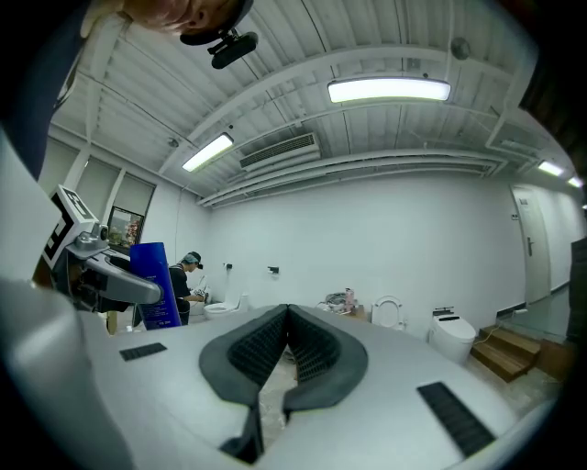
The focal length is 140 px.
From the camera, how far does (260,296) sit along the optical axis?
2.227 metres

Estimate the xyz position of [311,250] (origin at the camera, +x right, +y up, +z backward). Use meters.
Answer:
(0.321, -0.176, -2.048)

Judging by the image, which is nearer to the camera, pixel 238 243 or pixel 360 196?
pixel 360 196

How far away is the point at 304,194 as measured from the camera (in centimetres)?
231.5

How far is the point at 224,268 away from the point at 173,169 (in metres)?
2.401

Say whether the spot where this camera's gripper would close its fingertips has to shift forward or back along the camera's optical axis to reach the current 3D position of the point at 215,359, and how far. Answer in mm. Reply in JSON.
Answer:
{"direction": "back", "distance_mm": 64}

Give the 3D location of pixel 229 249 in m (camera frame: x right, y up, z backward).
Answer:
(-1.287, -0.231, -2.819)

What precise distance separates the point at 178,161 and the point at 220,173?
0.880 m

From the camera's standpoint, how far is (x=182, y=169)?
2.266 m

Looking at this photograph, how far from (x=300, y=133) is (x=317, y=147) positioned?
1.084 ft

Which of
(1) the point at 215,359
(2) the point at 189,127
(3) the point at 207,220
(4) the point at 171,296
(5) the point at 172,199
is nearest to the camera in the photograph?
(1) the point at 215,359

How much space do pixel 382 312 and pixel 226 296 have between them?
2259 mm

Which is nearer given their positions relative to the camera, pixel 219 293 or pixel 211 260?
pixel 219 293

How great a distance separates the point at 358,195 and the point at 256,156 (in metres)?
1.636

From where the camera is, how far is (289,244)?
7.320ft

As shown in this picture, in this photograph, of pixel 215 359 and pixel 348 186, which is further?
pixel 348 186

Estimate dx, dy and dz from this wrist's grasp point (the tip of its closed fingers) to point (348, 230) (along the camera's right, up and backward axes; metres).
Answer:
(0.831, 0.160, -1.766)

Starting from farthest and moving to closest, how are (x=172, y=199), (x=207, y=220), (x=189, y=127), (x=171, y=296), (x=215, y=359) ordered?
(x=207, y=220) > (x=172, y=199) > (x=189, y=127) > (x=171, y=296) > (x=215, y=359)

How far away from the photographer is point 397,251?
1.522m

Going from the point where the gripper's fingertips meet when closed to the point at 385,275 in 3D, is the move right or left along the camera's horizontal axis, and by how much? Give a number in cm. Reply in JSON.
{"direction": "right", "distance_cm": 122.5}

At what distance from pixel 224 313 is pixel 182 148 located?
8.325 feet

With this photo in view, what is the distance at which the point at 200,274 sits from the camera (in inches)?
120.37

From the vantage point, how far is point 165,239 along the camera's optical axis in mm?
2402

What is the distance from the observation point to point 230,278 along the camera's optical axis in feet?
8.605

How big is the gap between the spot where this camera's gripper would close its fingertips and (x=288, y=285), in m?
2.078

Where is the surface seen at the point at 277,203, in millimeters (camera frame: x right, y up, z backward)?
(-234, 655, -2527)

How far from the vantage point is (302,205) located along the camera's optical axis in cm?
228.9
